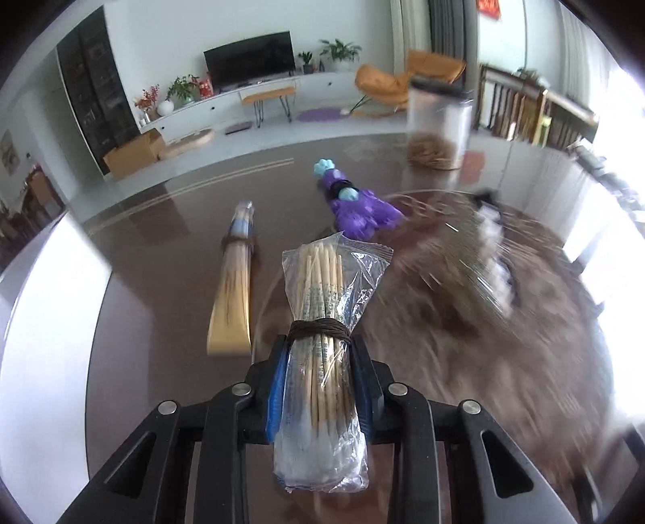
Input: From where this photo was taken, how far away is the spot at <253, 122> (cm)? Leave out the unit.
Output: 216
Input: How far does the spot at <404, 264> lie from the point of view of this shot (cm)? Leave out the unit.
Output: 19
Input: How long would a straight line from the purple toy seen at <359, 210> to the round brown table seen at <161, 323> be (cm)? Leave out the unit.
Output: 20
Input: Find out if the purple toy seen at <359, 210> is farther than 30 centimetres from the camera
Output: no
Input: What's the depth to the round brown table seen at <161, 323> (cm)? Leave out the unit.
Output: 18
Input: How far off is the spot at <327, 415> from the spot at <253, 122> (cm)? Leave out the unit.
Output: 276
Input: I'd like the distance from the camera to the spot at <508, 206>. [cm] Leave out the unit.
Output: 23
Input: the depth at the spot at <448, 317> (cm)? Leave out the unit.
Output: 16
